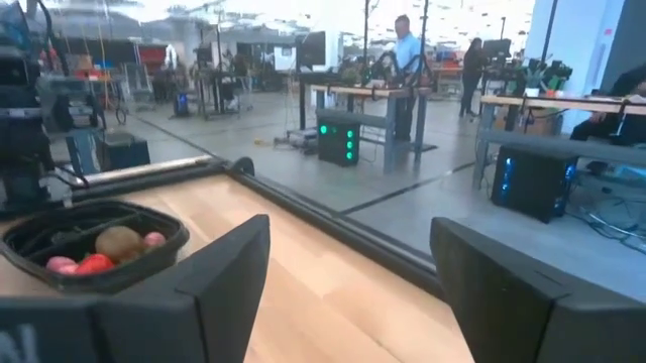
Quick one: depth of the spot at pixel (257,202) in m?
0.61
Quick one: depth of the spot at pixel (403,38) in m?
3.15
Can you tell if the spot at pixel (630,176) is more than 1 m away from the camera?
yes
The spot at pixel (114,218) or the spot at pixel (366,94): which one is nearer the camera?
spot at pixel (114,218)
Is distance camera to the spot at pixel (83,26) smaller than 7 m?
yes
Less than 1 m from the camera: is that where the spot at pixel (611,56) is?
no
